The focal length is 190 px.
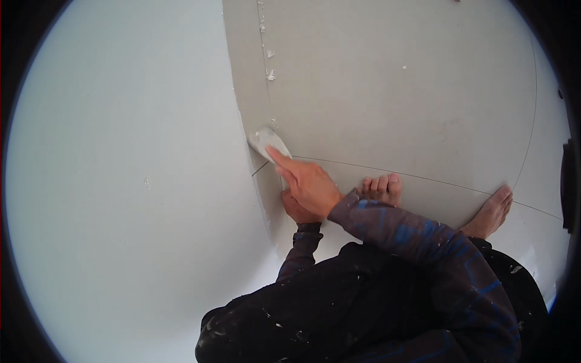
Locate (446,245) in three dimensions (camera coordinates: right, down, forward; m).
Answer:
(0.242, 0.094, 0.205)

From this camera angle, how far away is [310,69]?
294 mm

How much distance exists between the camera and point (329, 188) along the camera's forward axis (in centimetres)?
32.0

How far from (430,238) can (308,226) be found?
310 mm

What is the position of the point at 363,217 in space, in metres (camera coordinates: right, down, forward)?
(0.117, 0.052, 0.284)

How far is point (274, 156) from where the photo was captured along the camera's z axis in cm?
34.0

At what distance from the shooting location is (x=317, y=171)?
0.326m

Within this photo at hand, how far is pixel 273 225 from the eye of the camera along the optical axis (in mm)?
490

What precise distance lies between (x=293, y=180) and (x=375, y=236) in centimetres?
17.4

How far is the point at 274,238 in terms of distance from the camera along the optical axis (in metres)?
0.506

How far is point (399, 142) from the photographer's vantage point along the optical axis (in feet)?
0.948

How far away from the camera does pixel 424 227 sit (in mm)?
239

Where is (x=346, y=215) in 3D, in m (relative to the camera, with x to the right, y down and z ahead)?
(0.088, 0.047, 0.292)

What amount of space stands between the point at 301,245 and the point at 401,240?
0.834 ft

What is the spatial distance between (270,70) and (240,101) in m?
0.106

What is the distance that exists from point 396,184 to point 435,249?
0.151 metres

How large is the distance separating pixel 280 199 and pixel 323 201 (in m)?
0.194

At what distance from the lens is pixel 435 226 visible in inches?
9.23
